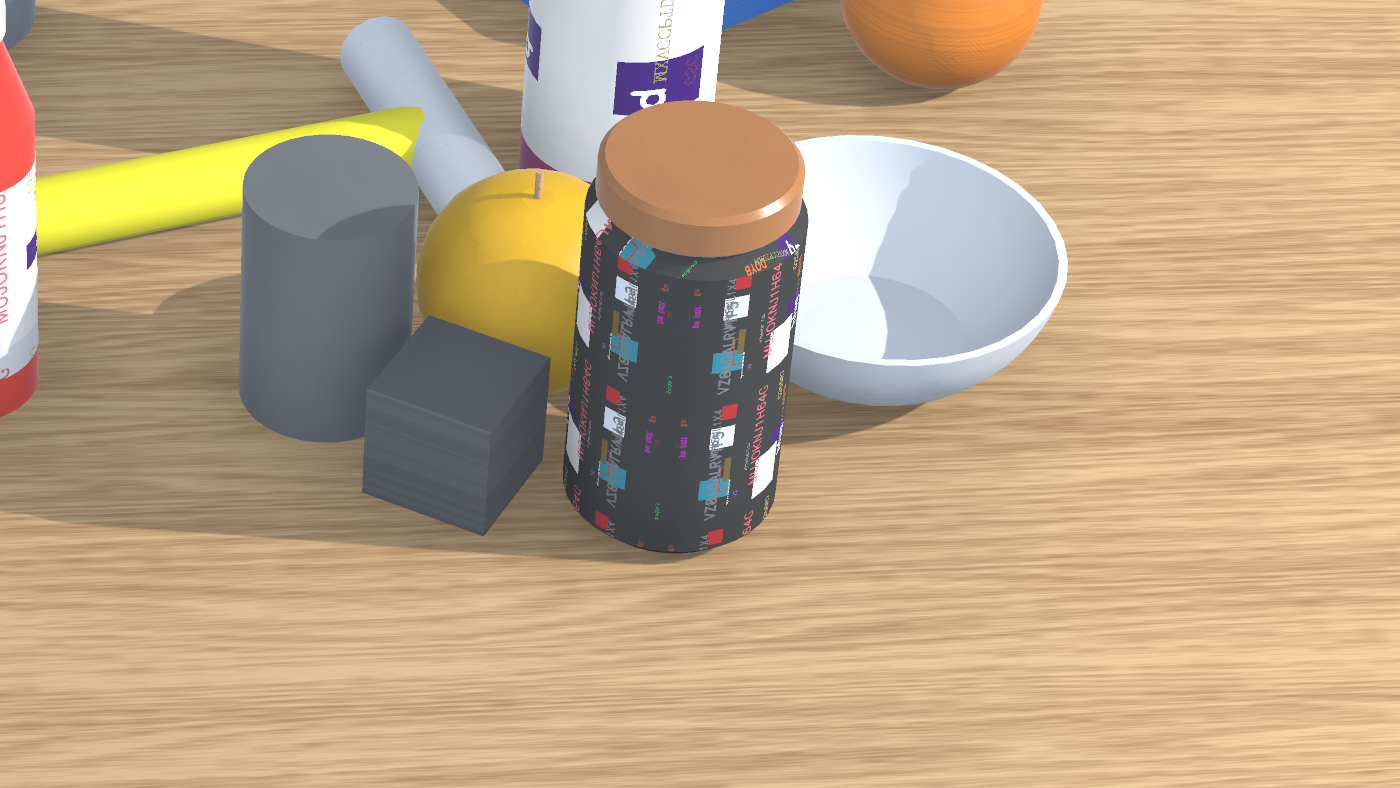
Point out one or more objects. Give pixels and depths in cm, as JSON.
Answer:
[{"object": "jar", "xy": [685, 326], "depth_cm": 132.4}, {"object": "bowl", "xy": [916, 271], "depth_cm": 149.7}]

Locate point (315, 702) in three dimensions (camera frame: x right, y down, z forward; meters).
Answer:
(-0.114, 0.091, 1.325)

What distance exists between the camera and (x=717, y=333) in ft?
4.35

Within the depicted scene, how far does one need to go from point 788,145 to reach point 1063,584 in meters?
0.17

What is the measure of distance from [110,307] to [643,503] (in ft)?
0.68

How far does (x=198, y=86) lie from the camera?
155.8cm

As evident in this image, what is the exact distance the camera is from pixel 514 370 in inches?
54.52

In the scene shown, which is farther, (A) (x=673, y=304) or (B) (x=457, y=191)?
(B) (x=457, y=191)

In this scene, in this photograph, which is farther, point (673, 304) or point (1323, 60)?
point (1323, 60)

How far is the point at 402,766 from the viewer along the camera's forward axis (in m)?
1.31

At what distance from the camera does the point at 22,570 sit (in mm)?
1359

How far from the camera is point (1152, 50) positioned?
5.325ft

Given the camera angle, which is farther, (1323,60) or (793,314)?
(1323,60)

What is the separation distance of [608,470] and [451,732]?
0.333 ft

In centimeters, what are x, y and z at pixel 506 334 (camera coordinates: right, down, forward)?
(-6.1, -1.9, 140.1)

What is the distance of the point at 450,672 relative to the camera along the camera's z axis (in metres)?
1.34

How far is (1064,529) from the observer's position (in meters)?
1.41

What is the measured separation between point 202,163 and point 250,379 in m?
0.10
